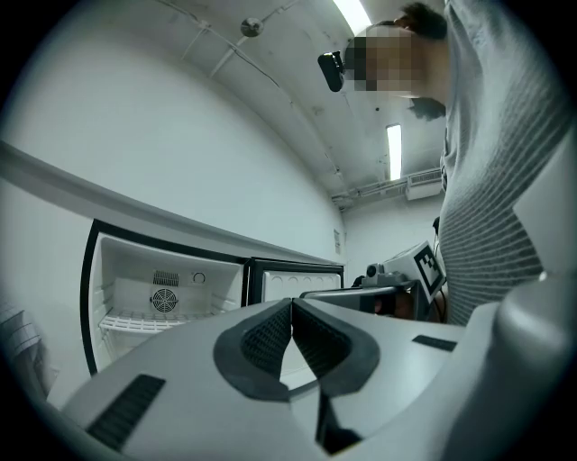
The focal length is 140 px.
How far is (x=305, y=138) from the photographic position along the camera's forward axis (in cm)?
183.3

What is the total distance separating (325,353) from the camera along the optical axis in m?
0.06

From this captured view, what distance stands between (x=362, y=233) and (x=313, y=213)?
1.74 m

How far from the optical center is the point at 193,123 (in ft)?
2.58

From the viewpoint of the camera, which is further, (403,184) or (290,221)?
(403,184)

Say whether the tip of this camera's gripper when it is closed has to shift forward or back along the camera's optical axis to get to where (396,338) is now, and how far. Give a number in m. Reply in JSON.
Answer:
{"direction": "back", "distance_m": 0.069}

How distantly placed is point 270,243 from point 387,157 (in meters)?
2.62

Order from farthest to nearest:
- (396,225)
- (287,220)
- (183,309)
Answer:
(396,225)
(287,220)
(183,309)

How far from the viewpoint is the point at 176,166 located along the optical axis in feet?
2.28

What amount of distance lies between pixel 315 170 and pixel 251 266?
247.4 cm

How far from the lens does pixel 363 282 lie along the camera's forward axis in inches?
7.47

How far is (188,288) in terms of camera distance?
41.7 centimetres

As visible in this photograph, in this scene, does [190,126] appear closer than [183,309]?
No

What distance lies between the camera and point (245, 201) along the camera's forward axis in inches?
44.64

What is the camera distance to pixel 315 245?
200.7 cm

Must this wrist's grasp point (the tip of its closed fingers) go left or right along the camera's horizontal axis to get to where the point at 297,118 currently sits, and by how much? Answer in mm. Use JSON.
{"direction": "right", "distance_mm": 101}

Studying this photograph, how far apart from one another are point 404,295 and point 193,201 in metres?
1.04

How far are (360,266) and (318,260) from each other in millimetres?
1488

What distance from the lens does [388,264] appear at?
0.549 ft

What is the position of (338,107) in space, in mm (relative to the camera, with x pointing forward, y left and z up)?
(1456, -693, 1734)

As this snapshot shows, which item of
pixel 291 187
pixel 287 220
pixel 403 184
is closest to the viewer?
pixel 287 220

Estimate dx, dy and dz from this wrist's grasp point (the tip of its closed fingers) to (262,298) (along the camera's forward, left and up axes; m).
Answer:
(0.251, 0.083, -0.140)

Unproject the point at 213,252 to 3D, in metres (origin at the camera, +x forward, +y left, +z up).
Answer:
(0.340, 0.206, -0.059)

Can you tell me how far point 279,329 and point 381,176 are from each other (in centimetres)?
331.4

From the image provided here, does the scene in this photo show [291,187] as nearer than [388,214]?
Yes

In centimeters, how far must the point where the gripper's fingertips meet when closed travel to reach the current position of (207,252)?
31.1

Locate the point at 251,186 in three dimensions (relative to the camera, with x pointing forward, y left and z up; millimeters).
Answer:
(1209, 353, 412)
